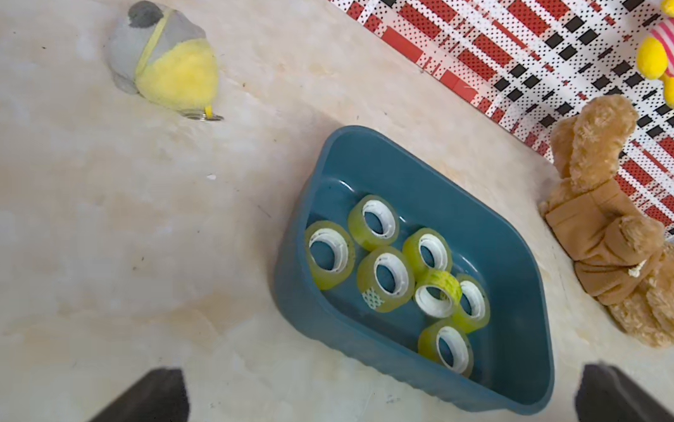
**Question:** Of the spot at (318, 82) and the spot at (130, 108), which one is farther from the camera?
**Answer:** The spot at (318, 82)

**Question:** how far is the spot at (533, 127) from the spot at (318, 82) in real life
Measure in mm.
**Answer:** Approx. 433mm

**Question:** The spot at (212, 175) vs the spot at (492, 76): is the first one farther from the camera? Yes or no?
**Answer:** No

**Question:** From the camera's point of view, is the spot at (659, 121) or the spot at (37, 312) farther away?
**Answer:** The spot at (659, 121)

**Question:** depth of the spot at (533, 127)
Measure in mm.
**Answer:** Approx. 698mm

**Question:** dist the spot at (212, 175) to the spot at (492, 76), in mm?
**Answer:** Approx. 484mm

